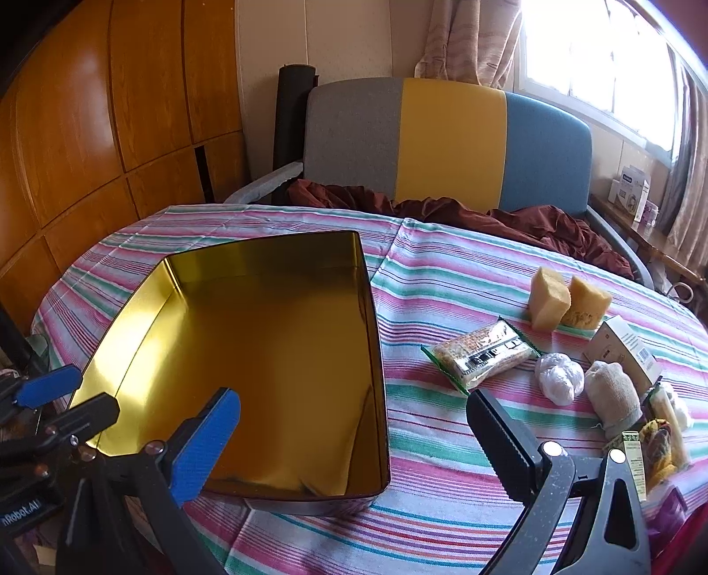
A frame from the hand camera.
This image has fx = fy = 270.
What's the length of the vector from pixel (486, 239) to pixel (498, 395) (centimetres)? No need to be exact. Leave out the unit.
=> 30
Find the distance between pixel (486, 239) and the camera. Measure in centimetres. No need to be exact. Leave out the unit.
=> 41
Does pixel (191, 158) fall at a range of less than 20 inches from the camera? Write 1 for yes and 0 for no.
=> 0
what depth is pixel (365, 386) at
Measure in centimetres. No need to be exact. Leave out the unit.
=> 22
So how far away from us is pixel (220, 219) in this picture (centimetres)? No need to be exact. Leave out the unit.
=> 52
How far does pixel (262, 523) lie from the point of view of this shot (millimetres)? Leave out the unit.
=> 135
